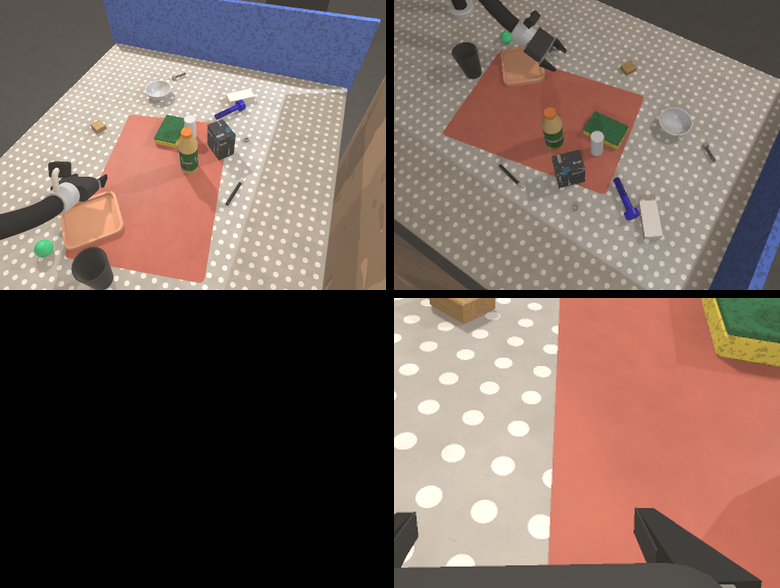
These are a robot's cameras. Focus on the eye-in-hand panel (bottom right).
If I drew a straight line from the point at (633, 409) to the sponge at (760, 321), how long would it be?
Approximately 13.5cm.

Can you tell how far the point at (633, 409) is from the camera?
Approximately 24.1cm.

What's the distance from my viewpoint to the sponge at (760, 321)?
Approximately 29.1cm.

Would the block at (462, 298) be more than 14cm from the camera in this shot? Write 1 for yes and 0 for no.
1

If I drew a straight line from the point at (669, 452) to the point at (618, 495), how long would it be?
Approximately 4.7cm.

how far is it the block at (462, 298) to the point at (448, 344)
Approximately 4.1cm.

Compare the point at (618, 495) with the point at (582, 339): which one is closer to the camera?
The point at (618, 495).

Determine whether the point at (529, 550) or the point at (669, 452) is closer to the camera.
The point at (529, 550).

